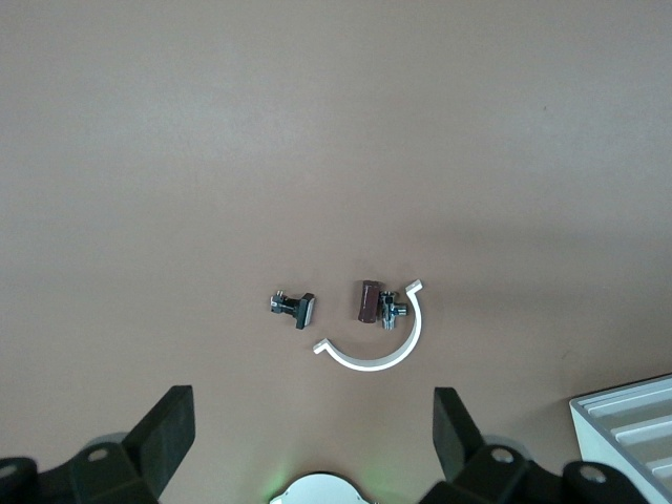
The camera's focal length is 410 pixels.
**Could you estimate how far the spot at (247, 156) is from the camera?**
~601 mm.

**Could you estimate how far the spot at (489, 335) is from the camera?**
~647 mm.

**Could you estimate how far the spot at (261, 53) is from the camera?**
~569 mm.

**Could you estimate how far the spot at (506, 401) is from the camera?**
~671 mm.

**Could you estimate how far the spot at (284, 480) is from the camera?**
~716 mm.

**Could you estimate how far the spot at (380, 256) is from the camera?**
~626 mm.

